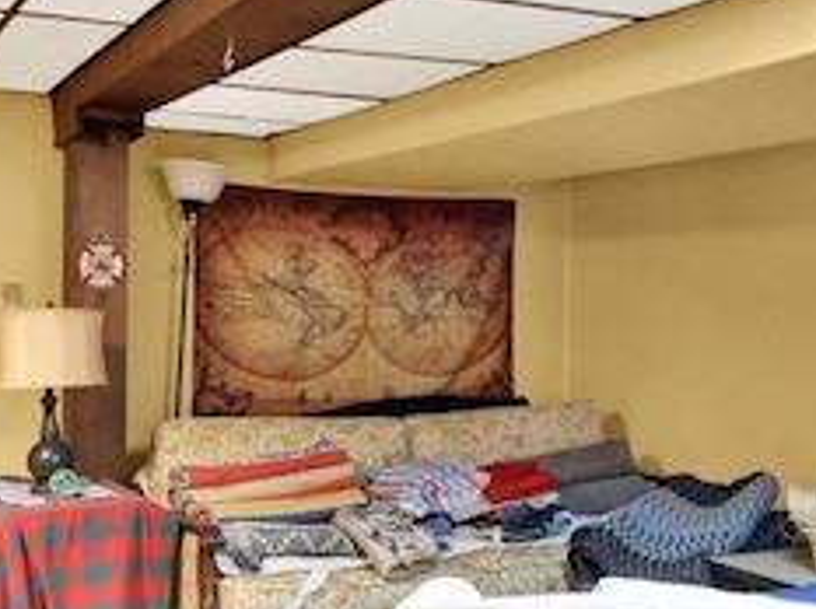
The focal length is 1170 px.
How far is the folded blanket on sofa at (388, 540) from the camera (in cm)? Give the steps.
Endpoints: (340, 509), (432, 565)
Actual size: about 34.7 cm
Size in the image = sqrt((432 - 340)^2 + (565 - 509)^2) = 108 px
Distance from the camera = focal length * actual size / size in the image = 1170 * 34.7 / 108 = 375.9 cm
